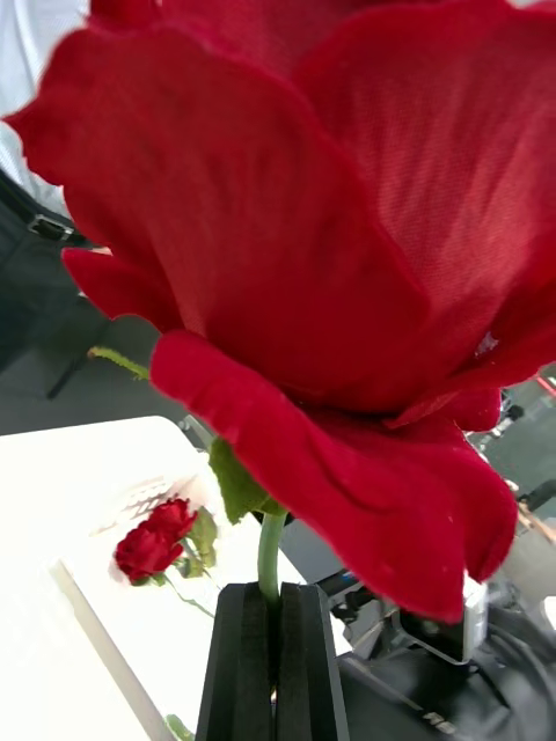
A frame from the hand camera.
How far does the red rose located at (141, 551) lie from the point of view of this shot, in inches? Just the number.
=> 24.7
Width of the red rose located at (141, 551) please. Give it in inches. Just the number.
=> 3.0
